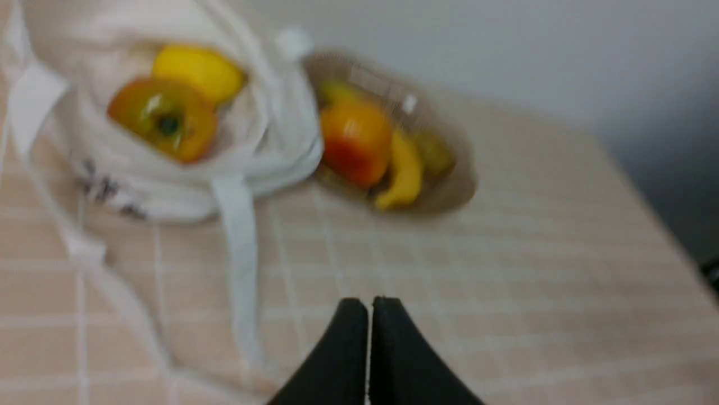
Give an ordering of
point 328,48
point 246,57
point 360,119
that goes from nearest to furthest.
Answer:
point 246,57
point 360,119
point 328,48

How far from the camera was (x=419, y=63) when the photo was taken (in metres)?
0.699

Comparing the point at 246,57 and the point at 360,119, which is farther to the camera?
the point at 360,119

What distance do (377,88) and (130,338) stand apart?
39.6 cm

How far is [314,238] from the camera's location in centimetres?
43.3

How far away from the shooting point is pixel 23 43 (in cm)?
30.4

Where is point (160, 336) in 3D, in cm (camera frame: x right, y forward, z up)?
(-12.7, 32.1, -8.0)

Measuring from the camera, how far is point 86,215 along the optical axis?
1.129 ft

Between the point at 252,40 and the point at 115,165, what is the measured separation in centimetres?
14.7

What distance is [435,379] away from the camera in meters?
0.081

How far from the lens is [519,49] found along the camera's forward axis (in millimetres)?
721

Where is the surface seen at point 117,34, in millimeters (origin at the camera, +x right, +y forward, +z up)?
(-190, 397, 136)

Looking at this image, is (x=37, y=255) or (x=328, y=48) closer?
(x=37, y=255)

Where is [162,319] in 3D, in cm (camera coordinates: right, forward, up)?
(-12.8, 32.8, -7.1)

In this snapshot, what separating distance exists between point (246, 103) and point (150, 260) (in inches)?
6.37

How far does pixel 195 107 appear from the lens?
357 millimetres

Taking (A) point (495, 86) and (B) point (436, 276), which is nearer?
(B) point (436, 276)

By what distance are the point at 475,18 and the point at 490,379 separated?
0.446 metres

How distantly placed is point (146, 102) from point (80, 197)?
8.0 centimetres

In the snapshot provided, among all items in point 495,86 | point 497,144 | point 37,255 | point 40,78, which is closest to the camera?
point 40,78

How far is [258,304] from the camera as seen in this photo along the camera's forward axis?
1.204 ft

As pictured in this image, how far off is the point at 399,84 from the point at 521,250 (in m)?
0.241

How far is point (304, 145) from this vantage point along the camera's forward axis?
1.319ft
